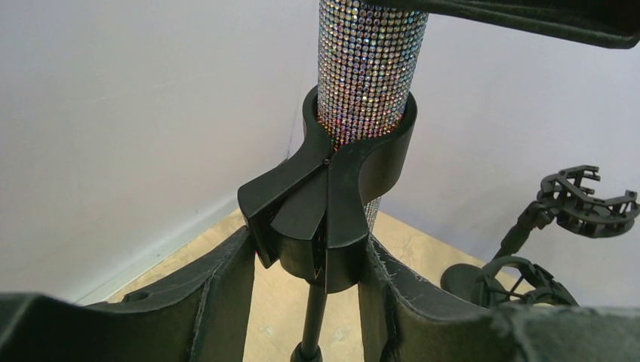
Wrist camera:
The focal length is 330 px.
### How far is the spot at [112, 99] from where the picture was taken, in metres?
Around 0.322 m.

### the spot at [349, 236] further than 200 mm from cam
No.

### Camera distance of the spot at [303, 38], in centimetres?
Around 58.1 cm.

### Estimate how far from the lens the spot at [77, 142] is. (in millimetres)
Around 311 mm.

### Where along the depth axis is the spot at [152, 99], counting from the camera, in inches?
Around 14.2 in.

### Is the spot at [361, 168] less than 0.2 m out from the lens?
Yes.

